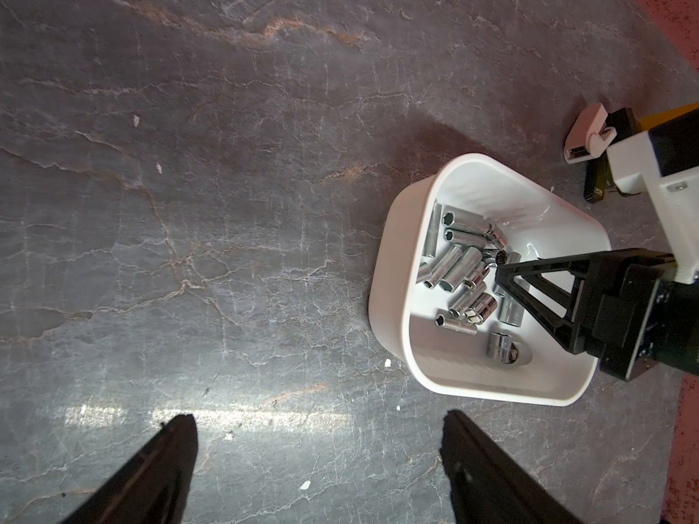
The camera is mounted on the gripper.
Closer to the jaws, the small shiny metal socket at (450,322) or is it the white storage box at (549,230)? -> the small shiny metal socket
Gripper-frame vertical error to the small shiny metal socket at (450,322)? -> 90 mm down
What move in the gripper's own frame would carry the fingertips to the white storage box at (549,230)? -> 241 mm right, 24 mm down, 223 mm forward
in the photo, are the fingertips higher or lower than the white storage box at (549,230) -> lower
